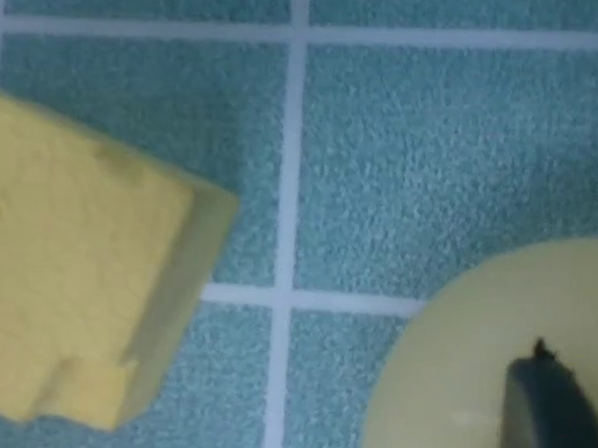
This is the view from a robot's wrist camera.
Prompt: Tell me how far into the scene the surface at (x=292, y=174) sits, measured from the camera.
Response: 15.7 cm

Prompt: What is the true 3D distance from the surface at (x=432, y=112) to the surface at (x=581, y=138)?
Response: 2.1 cm

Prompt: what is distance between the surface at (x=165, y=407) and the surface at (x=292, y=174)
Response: 4.1 cm

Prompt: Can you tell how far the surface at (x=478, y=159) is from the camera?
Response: 15.5 cm

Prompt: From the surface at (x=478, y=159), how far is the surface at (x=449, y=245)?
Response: 1.3 cm

